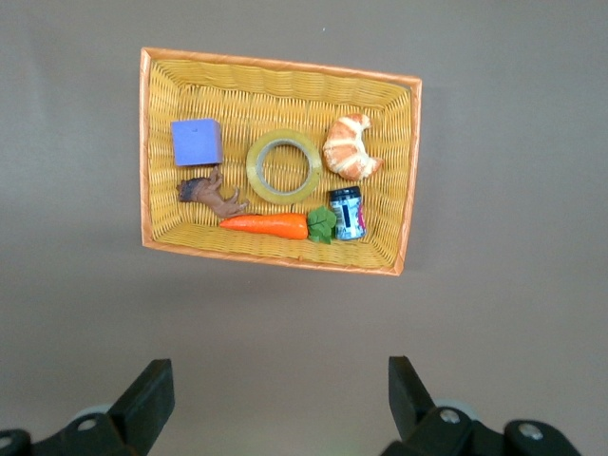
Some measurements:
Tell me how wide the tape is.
Something like 0.114 m.
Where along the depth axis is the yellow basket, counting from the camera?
The yellow basket sits about 0.570 m away.
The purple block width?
Around 0.066 m across.
